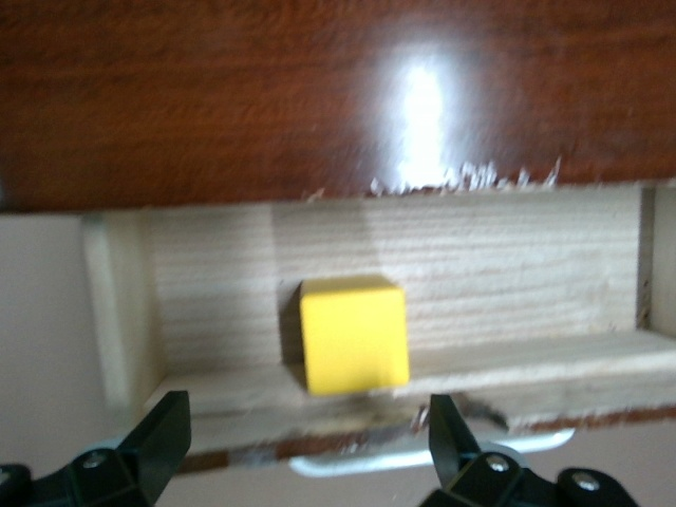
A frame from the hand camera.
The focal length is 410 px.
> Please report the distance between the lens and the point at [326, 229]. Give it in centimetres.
24.6 centimetres.
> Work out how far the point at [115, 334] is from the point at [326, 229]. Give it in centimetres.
12.4 centimetres.
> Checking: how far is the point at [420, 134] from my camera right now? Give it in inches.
6.1 inches.
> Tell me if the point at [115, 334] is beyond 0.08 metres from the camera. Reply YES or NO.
YES.
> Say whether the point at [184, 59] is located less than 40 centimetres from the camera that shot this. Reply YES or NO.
YES.
